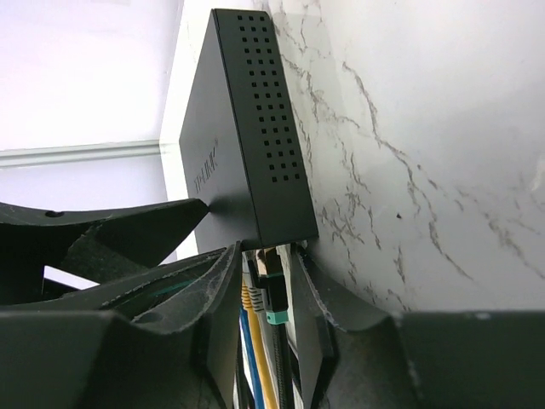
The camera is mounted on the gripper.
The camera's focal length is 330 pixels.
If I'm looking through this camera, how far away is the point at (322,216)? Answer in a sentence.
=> From the lens, the point at (322,216) is about 0.13 m away.
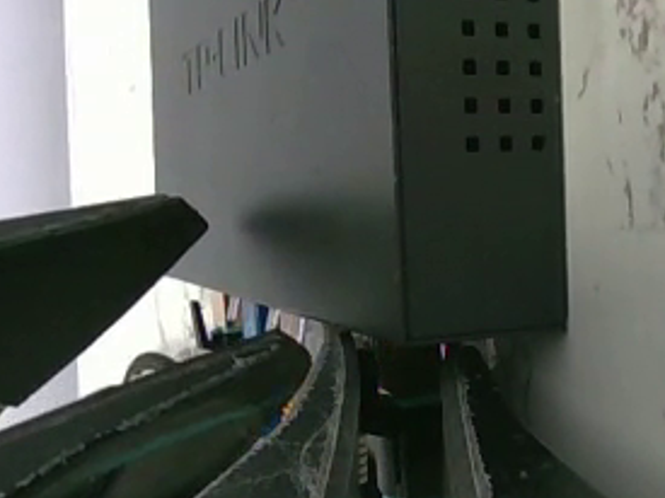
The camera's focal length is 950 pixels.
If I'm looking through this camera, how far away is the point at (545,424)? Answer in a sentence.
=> From the lens, the point at (545,424) is about 0.13 m away.
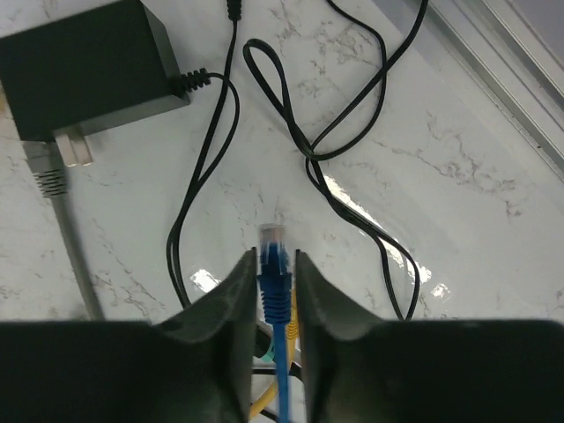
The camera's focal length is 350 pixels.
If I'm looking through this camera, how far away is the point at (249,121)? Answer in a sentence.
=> From the lens, the point at (249,121) is about 0.18 m away.
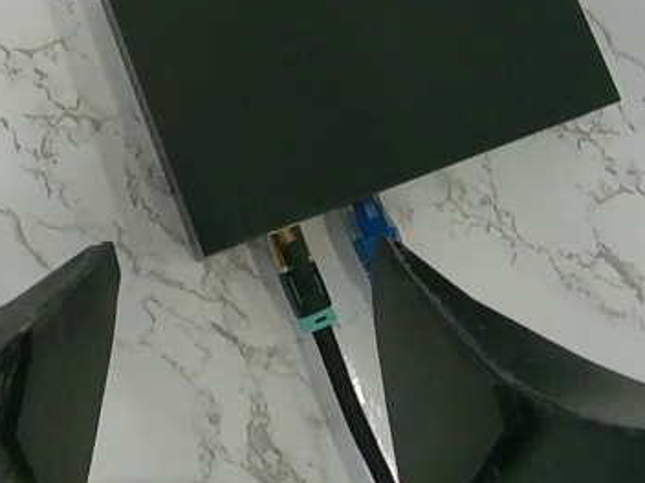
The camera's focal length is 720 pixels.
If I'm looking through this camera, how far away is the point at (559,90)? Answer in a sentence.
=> From the lens, the point at (559,90) is about 0.25 m away.
